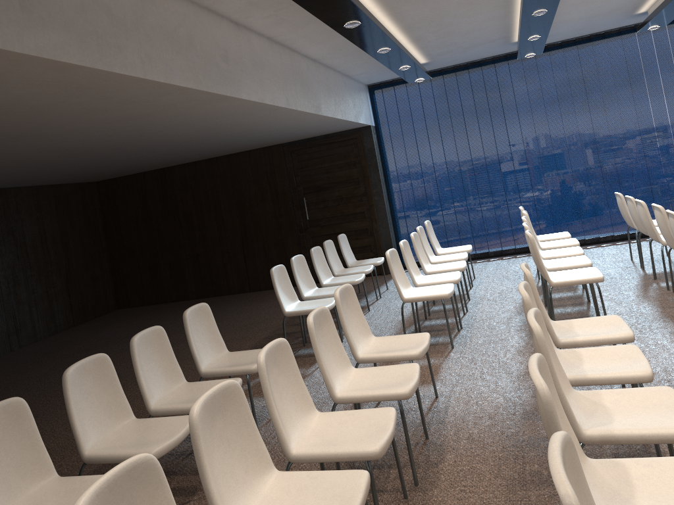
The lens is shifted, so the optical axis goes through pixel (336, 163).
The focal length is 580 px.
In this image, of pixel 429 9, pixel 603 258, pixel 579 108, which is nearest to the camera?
pixel 429 9

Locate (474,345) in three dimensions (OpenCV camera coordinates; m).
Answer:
(1.21, 1.59, 5.05)

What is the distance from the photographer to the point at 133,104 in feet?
14.3

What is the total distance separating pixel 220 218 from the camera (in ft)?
33.7

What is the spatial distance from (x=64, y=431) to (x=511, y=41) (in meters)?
7.01

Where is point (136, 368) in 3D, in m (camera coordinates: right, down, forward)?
(-1.21, 1.24, 3.49)

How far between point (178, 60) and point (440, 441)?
2.98 m

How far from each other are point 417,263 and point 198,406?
7631mm

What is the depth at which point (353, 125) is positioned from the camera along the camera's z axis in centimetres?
895

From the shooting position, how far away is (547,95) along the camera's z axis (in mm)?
8890

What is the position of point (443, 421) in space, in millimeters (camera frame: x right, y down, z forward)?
(679, 1638, 3663)

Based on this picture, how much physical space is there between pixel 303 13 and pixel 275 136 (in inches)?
141

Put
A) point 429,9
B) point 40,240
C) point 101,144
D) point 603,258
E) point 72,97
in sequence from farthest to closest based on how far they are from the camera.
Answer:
1. point 40,240
2. point 603,258
3. point 101,144
4. point 429,9
5. point 72,97

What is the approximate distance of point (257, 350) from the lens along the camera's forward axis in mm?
4346

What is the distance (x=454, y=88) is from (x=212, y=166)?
4.41 metres

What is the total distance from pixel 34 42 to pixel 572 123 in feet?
25.8

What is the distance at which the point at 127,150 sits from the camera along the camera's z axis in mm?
7026

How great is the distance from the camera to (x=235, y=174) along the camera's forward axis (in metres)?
10.2

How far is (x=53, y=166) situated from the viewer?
24.2 feet

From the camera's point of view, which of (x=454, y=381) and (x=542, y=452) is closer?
(x=542, y=452)

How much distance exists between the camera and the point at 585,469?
199 centimetres

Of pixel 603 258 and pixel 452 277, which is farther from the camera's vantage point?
pixel 603 258

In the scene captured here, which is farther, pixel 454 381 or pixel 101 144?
pixel 101 144
